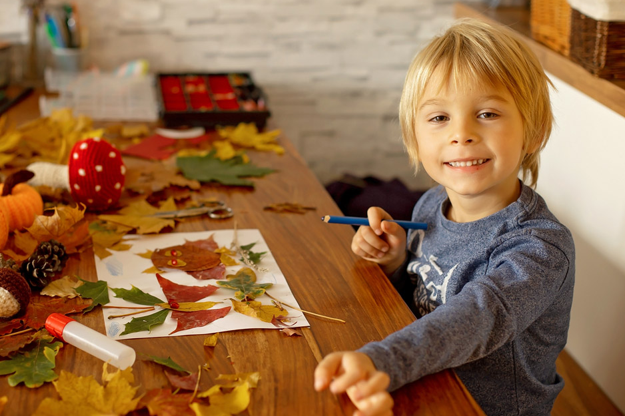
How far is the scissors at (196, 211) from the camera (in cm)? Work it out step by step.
Edge pixels: (150, 214), (233, 214)
Physical size parallel to the image plane ~ 14.5 cm
Size in the image = 233 - 150 = 83 px
Focal length ~ 670 px
Depth = focal length * physical size / size in the image = 670 * 14.5 / 83 = 117.0 cm
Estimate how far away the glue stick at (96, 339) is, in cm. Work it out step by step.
Edge pixels: (46, 319), (134, 362)
Physical size parallel to the image plane ~ 11.1 cm
Size in the image = sqrt((134 - 46)**2 + (362 - 319)**2) = 98 px
Depth = focal length * physical size / size in the image = 670 * 11.1 / 98 = 75.9 cm
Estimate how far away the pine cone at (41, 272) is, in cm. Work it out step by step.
Edge pixels: (26, 281), (59, 260)
Physical size parallel to the image plane ~ 5.2 cm
Size in the image = sqrt((59 - 26)**2 + (281 - 260)**2) = 39 px
Depth = focal length * physical size / size in the image = 670 * 5.2 / 39 = 89.3 cm
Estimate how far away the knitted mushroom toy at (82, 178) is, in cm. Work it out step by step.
Edge pixels: (26, 168), (125, 168)
Physical size parallel to the image plane ~ 16.8 cm
Size in the image = 125 - 26 = 99 px
Depth = focal length * physical size / size in the image = 670 * 16.8 / 99 = 113.7 cm
